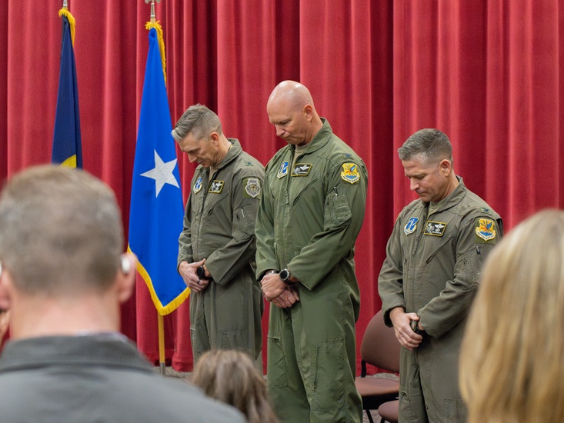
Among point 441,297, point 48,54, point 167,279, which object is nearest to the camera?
point 441,297

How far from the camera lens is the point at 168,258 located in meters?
9.62

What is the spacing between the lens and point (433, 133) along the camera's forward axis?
687cm

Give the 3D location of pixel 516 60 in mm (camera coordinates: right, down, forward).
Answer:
(1356, -874, 10008)

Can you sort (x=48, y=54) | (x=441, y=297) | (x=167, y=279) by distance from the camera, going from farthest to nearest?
1. (x=48, y=54)
2. (x=167, y=279)
3. (x=441, y=297)

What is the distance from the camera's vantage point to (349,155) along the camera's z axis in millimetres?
7483

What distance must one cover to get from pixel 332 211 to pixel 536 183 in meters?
2.90

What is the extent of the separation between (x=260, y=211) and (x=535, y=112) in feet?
8.67

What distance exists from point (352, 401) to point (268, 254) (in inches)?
31.3

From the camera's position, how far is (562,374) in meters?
1.97

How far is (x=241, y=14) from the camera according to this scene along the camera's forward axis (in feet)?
37.5

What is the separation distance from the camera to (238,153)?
8.59m

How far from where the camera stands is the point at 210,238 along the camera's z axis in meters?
8.46

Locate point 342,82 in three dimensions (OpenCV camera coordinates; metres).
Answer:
(0.39, -0.82, 10.98)

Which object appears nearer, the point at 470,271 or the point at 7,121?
the point at 470,271

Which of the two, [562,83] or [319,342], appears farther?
[562,83]

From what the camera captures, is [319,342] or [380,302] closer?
[319,342]

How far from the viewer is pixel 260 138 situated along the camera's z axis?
449 inches

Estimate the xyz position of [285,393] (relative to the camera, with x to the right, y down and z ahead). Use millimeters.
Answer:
(13, 795, 7544)

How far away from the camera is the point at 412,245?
689 cm

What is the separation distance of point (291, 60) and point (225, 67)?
1.54 ft

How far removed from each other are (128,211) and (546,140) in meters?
3.65

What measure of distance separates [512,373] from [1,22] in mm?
10944
